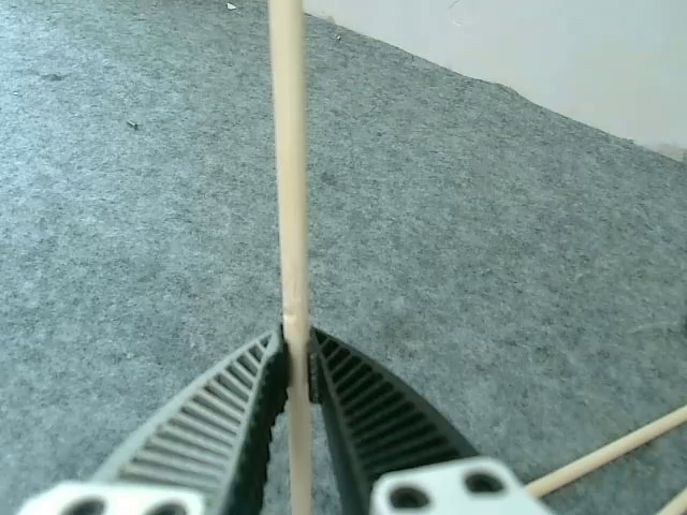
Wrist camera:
**Which object lies further away from the lens, point 35,113 or the chopstick at 287,161?
A. the chopstick at 287,161
B. point 35,113**
B

**Estimate the true distance between point 184,54 and the chopstick at 287,161.
A. 25.3 centimeters
B. 63.5 centimeters
C. 40.1 centimeters**
A

**Can you tell how far point 184,54 is from the camera?
A. 31.5 centimeters
B. 18.9 centimeters**
A

**Camera-to-point 428,342 range?
A. 2.3 centimeters
B. 21.5 centimeters
C. 10.2 centimeters
D. 4.8 centimeters**
B

**Depth estimate for point 557,368, please.
A. 11.2 centimeters
B. 5.8 centimeters
C. 21.6 centimeters
D. 3.0 centimeters**
C

**How far back from the lens is point 8,426?
A. 17.4 centimeters
B. 3.6 centimeters
C. 6.1 centimeters
D. 10.3 centimeters**
A

**Which one is farther, camera-wise: point 267,159 or point 670,119?
A. point 670,119
B. point 267,159**
A

